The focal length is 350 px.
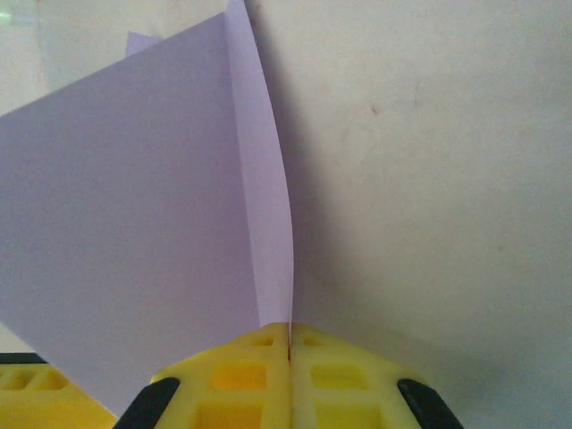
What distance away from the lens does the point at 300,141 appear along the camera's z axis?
8.8 centimetres

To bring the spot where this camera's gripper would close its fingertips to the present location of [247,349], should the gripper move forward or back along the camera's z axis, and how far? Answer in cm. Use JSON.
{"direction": "back", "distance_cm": 1.9}

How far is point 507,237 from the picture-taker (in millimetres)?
62

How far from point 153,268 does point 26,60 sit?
200 mm

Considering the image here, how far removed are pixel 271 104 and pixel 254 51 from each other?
0.013 m

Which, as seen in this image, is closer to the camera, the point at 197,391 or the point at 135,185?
the point at 197,391

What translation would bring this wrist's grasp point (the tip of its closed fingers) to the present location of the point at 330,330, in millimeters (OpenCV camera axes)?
(12, -1, 6)

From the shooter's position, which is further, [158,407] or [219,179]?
[219,179]

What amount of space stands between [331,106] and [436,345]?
5.9 cm

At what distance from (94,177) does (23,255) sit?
0.106 ft

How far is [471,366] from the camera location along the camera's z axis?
74 mm

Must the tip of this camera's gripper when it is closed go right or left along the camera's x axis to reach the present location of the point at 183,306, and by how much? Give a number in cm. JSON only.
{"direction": "left", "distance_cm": 3.2}

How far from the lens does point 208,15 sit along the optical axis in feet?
0.317

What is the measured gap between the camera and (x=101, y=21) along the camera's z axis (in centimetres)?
14.0

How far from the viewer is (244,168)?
0.327 feet

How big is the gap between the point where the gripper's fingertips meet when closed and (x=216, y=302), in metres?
0.027

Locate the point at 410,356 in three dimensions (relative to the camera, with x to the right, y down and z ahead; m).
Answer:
(0.030, 0.034, 0.084)

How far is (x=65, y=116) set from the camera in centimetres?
10.5

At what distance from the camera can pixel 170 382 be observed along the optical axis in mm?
63

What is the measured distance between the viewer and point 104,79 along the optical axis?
0.104 metres

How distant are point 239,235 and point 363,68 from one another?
5.6 centimetres

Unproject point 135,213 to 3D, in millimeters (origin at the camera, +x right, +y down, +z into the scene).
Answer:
(-45, 0, 106)

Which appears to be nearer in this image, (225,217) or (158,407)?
(158,407)

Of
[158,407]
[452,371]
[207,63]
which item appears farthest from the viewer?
[207,63]

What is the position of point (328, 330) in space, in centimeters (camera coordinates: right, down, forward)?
(1.3, 3.3, 10.0)

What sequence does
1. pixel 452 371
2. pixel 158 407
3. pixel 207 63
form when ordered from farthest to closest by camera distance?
pixel 207 63 > pixel 452 371 > pixel 158 407
